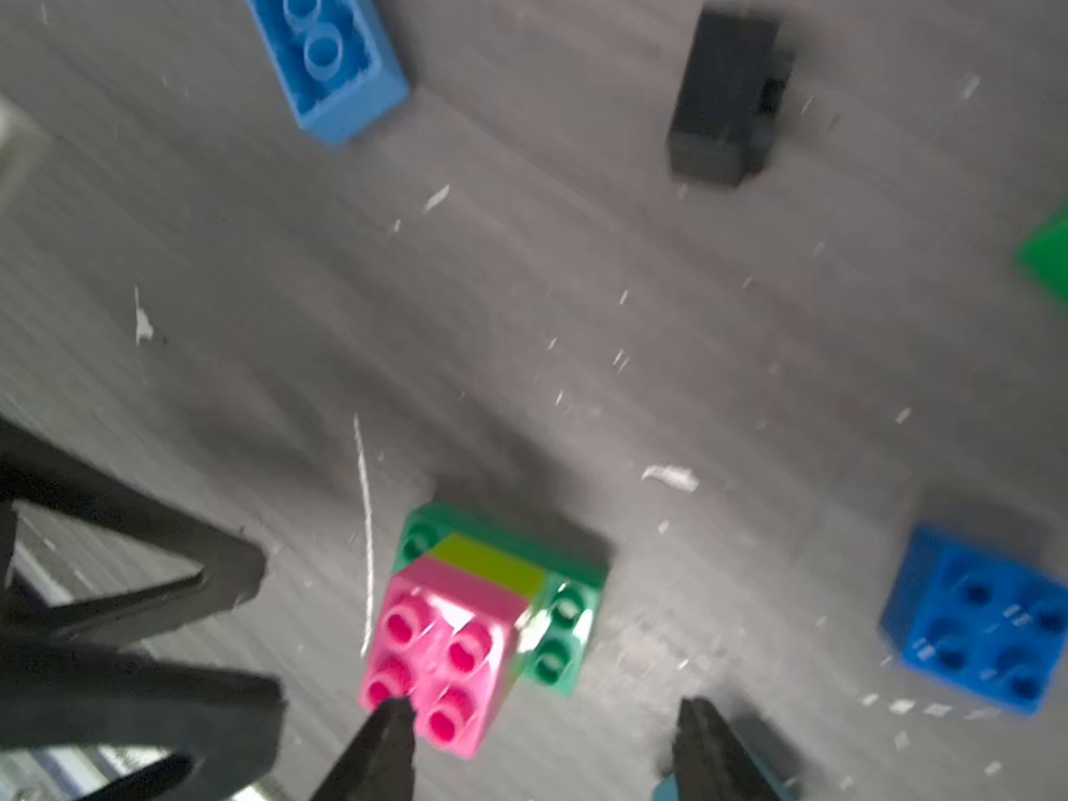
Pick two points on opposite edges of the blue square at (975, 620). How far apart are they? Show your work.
Real size ≈ 3.2 cm
Edges: (950, 684), (1003, 554)
Apparent size = √((1003 − 950)² + (684 − 554)²) = 140 px
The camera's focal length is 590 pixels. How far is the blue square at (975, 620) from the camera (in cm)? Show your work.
Depth = focal length × real size ÷ apparent size = 590 × 3.2 ÷ 140 = 13.5 cm
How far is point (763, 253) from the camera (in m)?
0.171
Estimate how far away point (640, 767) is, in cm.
18.7
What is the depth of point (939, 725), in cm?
16.5
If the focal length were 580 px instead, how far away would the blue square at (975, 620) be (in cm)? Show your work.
Depth = focal length × real size ÷ apparent size = 580 × 3.2 ÷ 140 = 13.3 cm
